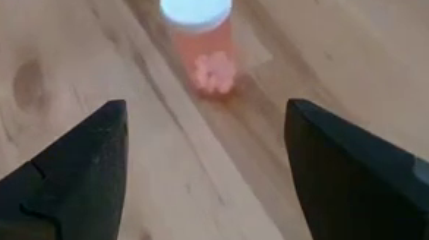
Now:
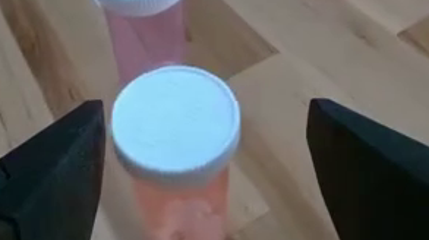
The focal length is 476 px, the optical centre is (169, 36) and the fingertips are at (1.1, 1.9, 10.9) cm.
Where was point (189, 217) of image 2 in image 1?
[215, 61]
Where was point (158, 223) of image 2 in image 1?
[195, 67]
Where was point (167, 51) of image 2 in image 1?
out of view
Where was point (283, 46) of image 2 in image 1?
out of view
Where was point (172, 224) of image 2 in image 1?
[204, 68]
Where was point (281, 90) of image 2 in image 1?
out of view
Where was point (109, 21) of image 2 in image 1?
out of view
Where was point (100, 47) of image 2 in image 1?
out of view
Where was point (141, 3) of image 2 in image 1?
out of view
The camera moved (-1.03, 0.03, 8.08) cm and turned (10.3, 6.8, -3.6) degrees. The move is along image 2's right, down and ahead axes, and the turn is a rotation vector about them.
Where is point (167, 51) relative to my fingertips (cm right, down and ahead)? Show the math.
In image 1: out of view, so can't triangulate
Depth ≈ 14.3 cm
Right of the camera = (x − centre x) × depth ÷ focal length = (167 − 169) × 14.3 ÷ 476 = -0.1 cm
Down from the camera = (y − centre y) × depth ÷ focal length = (51 − 36) × 14.3 ÷ 476 = 0.5 cm
From the fingertips = (right, down, depth) − fingertips = (-0.1, 0.5, 14.3) − (1.1, 1.9, 10.9) = (-1.2, -1.4, 3.4) cm
If I closed now, would that point be between the fingertips? no
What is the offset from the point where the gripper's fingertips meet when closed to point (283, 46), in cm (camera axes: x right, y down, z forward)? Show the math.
In image 1: out of view, so can't triangulate
Depth ≈ 19.3 cm
Right of the camera = (x − centre x) × depth ÷ focal length = (283 − 169) × 19.3 ÷ 476 = 4.6 cm
Down from the camera = (y − centre y) × depth ÷ focal length = (46 − 36) × 19.3 ÷ 476 = 0.4 cm
From the fingertips = (right, down, depth) − fingertips = (4.6, 0.4, 19.3) − (1.1, 1.9, 10.9) = (3.5, -1.5, 8.4) cm
If I closed now, would that point be between the fingertips? no
